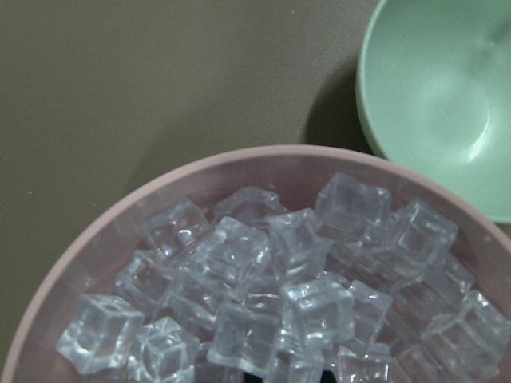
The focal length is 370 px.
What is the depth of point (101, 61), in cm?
22.6
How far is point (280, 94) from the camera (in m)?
0.227
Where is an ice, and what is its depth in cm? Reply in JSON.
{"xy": [97, 341], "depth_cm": 15.4}
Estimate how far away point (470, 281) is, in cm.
15.6
